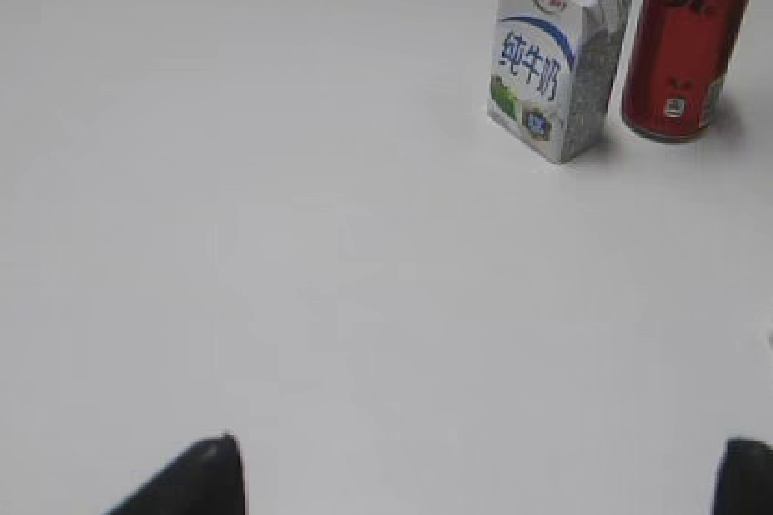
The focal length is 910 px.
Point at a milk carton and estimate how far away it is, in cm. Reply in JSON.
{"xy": [562, 4], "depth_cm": 44.8}
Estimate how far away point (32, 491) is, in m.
0.36
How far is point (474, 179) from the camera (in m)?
0.50
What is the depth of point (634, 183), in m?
0.51
